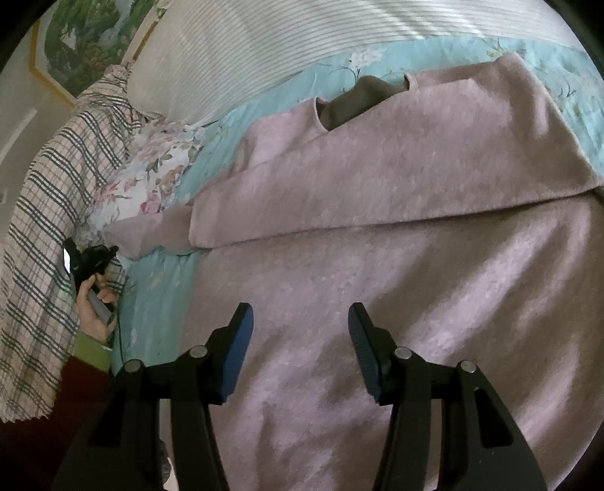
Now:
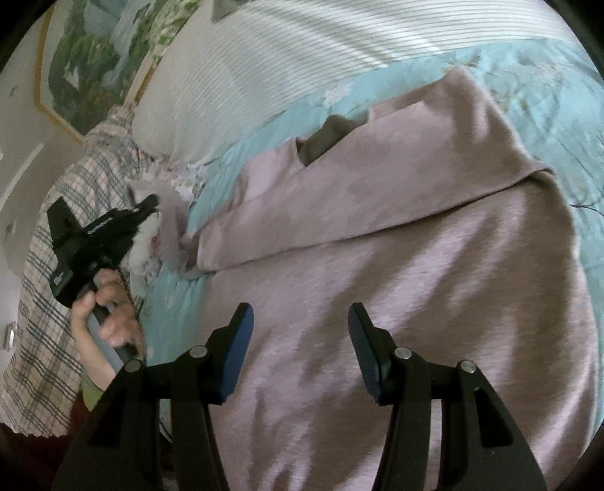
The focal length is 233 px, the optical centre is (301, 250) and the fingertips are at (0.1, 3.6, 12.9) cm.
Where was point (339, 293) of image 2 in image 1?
[380, 294]
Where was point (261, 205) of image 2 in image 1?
[270, 173]
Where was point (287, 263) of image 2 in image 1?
[305, 247]
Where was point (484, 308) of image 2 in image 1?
[552, 333]
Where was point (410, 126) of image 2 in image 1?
[460, 103]
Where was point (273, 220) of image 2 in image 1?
[286, 191]
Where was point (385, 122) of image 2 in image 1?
[431, 94]
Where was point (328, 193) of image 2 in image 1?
[359, 166]
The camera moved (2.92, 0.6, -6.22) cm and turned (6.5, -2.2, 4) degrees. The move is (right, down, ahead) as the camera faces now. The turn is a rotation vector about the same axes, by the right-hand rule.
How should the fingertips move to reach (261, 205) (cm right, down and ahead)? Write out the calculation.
In image 1: (270, 173)
Lens distortion: small
With the camera's turn undone = (270, 173) rotated by (-6.5, 2.2, -4) degrees = (276, 204)
Shift in x = 276 − 261 = 15 px
Pixels from centre = 276 − 301 = -25 px
Depth = (focal length × move right − pixels from centre × move ahead) / shift = (233 × 2.92 − (-25) × (-6.22)) / 15 = (680.36 − 155.5) / 15 = 524.86 / 15 = 35.0 cm
Right of the camera ≈ -6.2 cm
Down from the camera ≈ -6.9 cm
Offset = (right, down, depth) − fingertips = (-6.2, -6.9, 35.0) − (0.1, 3.6, 12.9) = (-6.3, -10.5, 22.1) cm
Is that point where the fingertips would close? no
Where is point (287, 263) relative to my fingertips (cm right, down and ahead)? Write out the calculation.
In image 1: (305, 247)
Lens distortion: small
With the camera's turn undone = (305, 247) rotated by (-6.5, 2.2, -4) degrees = (315, 273)
Shift in x = 315 − 287 = 28 px
Pixels from centre = 315 − 301 = 14 px
Depth = (focal length × move right − pixels from centre × move ahead) / shift = (233 × 2.92 − 14 × (-6.22)) / 28 = (680.36 − (-87.08)) / 28 = 767.44 / 28 = 27.4 cm
Right of the camera = (x − centre x) × depth / focal length = (287 − 301) × 27.4 / 233 = -1.6 cm
Down from the camera = (y − centre y) × depth / focal length = (263 − 250) × 27.4 / 233 = 1.5 cm
Offset = (right, down, depth) − fingertips = (-1.6, 1.5, 27.4) − (0.1, 3.6, 12.9) = (-1.7, -2.1, 14.5) cm
Is that point where the fingertips would close? no
